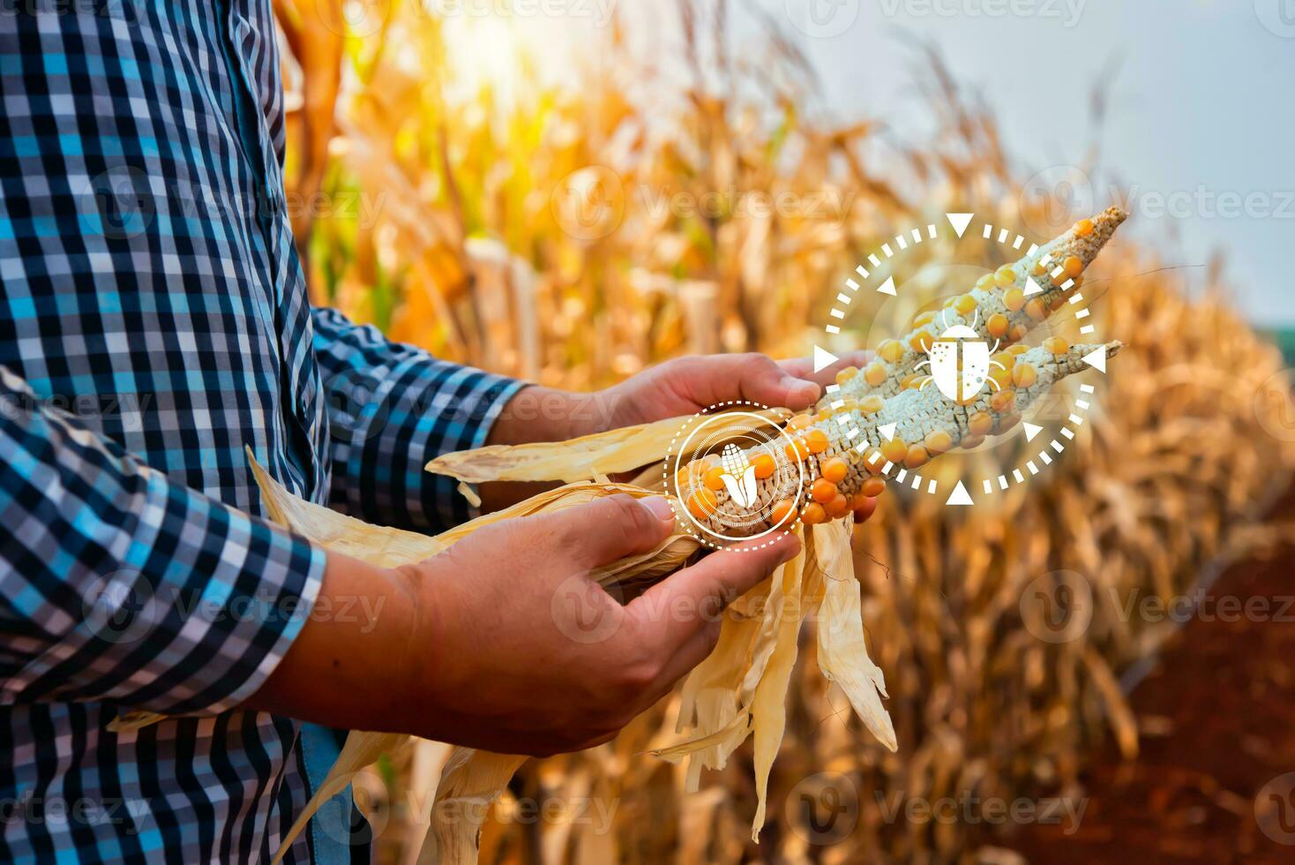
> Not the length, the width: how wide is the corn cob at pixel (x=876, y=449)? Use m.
0.035
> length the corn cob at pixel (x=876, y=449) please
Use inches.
7.5
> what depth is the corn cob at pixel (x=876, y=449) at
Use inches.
23.0
